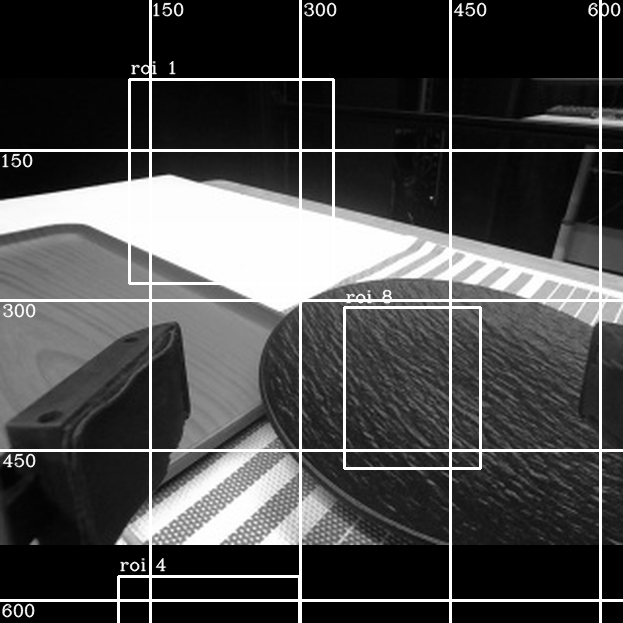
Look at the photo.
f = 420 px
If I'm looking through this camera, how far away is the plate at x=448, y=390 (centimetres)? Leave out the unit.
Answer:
22.0
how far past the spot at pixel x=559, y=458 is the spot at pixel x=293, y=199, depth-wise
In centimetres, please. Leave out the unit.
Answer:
48.2
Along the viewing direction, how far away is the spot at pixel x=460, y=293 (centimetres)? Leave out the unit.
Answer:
29.3
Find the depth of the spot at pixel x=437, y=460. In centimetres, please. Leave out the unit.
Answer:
17.7
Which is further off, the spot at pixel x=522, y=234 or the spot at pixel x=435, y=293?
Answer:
spot at pixel x=522, y=234
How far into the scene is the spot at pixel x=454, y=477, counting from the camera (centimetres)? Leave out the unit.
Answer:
16.8
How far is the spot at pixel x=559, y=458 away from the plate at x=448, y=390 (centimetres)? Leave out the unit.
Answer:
6.0
